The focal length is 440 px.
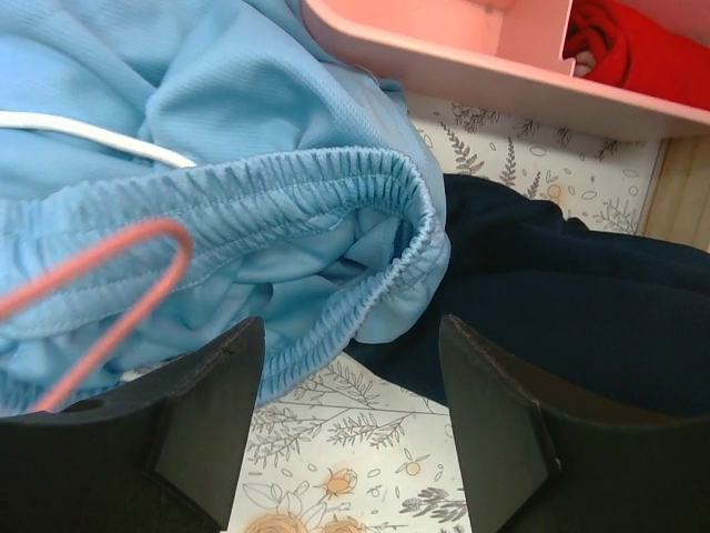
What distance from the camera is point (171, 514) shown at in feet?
0.253

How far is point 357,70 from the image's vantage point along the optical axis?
0.188m

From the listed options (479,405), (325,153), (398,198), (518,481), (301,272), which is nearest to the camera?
(518,481)

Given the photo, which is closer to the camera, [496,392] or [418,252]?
[496,392]

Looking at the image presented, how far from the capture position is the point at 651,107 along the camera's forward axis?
18.1cm

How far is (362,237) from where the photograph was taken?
0.213 m

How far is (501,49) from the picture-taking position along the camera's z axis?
238 mm

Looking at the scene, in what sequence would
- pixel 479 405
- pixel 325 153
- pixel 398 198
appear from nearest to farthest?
pixel 479 405 < pixel 325 153 < pixel 398 198

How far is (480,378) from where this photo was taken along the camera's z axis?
0.334 feet

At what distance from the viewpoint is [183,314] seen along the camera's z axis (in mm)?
182

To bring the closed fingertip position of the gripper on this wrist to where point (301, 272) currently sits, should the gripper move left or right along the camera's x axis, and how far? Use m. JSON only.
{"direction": "left", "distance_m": 0.025}

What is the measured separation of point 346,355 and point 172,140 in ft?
0.496

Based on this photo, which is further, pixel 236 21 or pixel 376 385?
pixel 376 385

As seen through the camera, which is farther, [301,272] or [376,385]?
[376,385]

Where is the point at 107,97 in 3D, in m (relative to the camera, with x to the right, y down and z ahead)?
(-0.099, -0.069, 0.172)

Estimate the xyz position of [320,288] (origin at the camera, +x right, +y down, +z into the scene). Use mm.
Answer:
(-18, 9, 228)

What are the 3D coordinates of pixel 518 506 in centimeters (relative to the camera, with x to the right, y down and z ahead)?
(3.0, 4.3, 7.9)

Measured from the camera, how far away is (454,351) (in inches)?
5.09

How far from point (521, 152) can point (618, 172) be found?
6.8 cm

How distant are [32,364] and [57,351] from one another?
0.040 ft

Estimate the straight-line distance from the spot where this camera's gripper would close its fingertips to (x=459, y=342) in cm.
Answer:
4.0

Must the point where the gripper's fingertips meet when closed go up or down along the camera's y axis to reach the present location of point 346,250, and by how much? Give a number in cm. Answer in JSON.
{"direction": "up", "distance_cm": 3.0}

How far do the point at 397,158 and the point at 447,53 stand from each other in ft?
0.149

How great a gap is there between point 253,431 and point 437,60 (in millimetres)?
218

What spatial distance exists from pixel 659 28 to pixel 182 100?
0.730ft

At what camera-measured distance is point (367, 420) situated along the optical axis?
0.269m

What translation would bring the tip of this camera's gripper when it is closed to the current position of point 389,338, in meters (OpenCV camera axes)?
(0.019, 0.015, 0.075)
